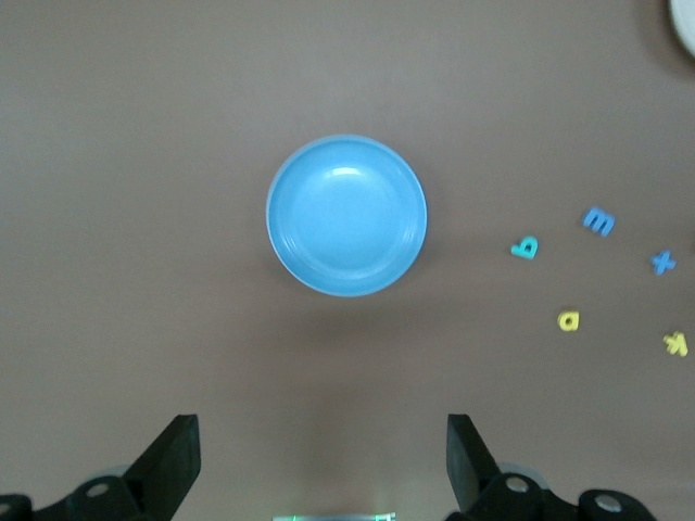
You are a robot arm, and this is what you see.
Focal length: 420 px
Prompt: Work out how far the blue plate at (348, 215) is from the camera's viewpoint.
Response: Looks like 53.7 centimeters.

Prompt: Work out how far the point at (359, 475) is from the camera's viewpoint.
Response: Looks like 63.7 centimeters.

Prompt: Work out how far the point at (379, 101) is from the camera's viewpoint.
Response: Looks like 50.9 centimeters.

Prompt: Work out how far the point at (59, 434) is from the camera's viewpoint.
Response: Looks like 63.4 centimeters.

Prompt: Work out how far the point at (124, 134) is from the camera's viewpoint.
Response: Looks like 52.6 centimeters.

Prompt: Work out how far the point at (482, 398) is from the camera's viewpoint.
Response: Looks like 60.0 centimeters.

